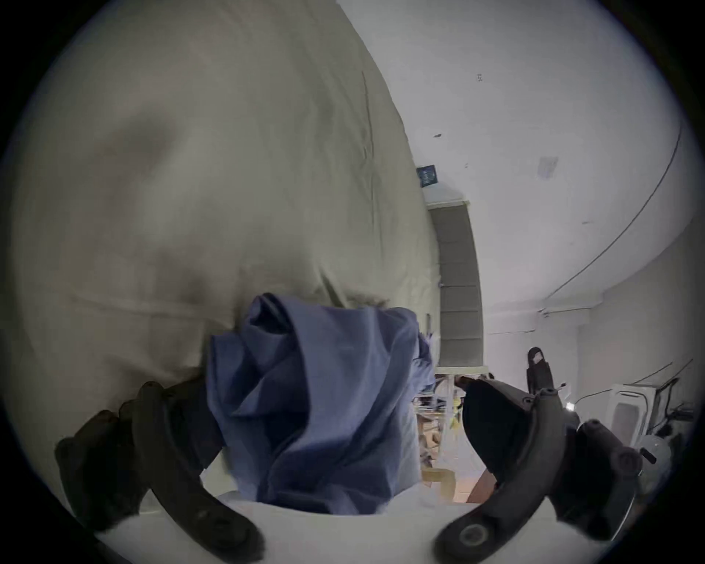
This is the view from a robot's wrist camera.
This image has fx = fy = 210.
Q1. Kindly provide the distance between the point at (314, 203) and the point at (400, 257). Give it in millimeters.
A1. Roughly 292 millimeters in a straight line.

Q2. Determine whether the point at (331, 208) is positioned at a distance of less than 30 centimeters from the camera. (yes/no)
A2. Yes

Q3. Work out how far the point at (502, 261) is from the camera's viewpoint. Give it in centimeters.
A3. About 220 centimeters.

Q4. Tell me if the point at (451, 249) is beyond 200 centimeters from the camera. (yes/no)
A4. No

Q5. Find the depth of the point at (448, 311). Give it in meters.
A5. About 1.14 meters from the camera.

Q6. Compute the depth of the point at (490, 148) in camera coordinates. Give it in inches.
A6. About 36 inches.

